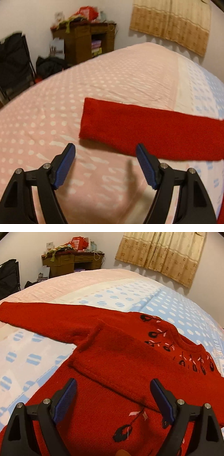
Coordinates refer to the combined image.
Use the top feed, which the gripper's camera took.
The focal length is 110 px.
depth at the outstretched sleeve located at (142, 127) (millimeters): 168
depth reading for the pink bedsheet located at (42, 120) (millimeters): 156
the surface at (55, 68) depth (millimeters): 1254
